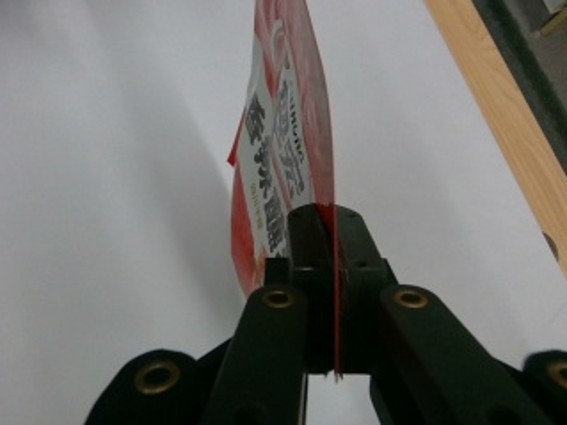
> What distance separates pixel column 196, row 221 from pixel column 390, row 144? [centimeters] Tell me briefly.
The distance is about 20 cm.
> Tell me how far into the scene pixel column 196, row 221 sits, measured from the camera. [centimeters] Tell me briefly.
33 cm from the camera.
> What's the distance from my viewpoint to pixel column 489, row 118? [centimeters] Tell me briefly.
Roughly 43 cm from the viewpoint.
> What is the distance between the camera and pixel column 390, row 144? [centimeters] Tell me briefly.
Close to 38 cm.
